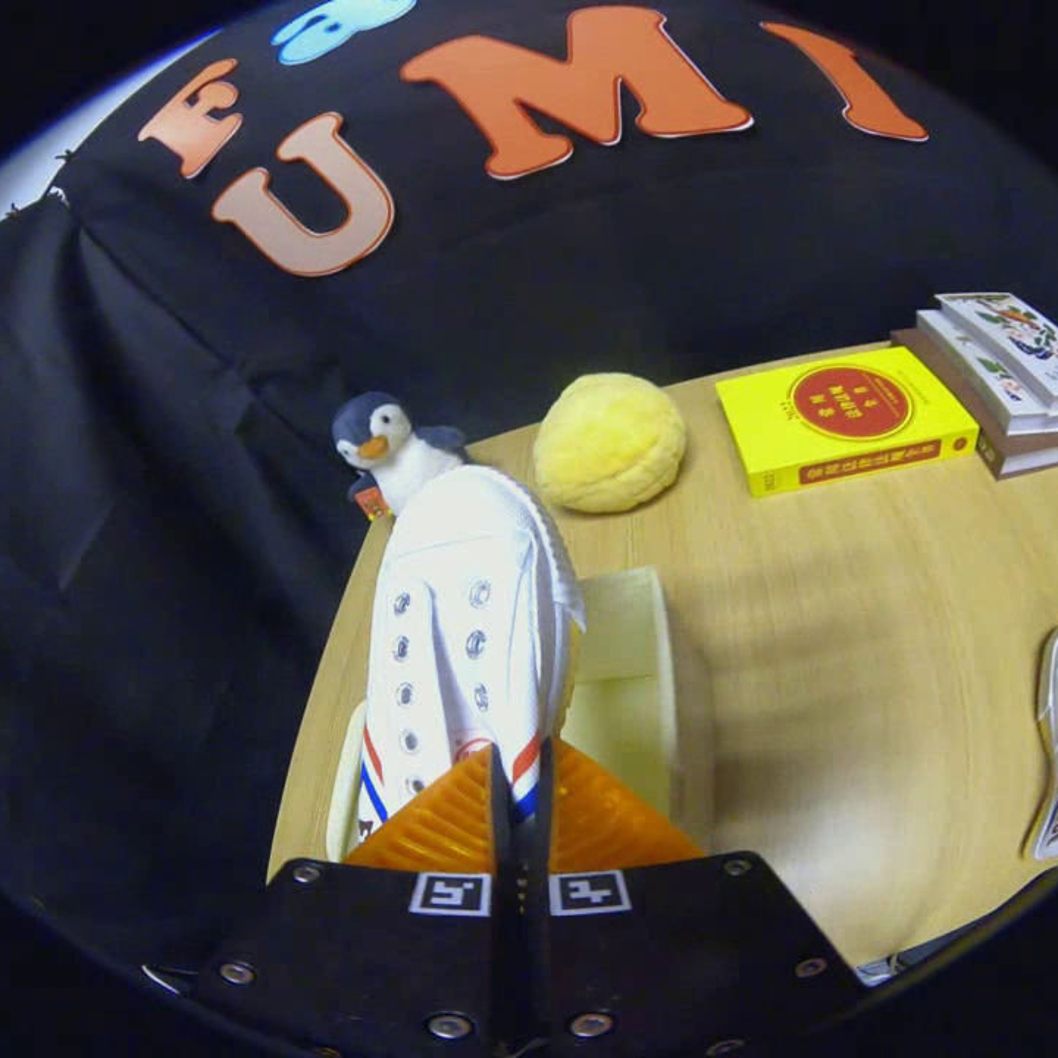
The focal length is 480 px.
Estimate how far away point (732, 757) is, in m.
0.308
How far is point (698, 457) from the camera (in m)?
0.526
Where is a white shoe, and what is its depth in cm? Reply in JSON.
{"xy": [466, 641], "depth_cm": 14.9}
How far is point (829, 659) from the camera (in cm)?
31.8
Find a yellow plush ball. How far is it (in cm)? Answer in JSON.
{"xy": [609, 440], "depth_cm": 45.0}
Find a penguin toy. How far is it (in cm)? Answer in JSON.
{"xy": [391, 447], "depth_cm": 56.9}
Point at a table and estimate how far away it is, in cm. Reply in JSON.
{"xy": [857, 631], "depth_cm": 31.8}
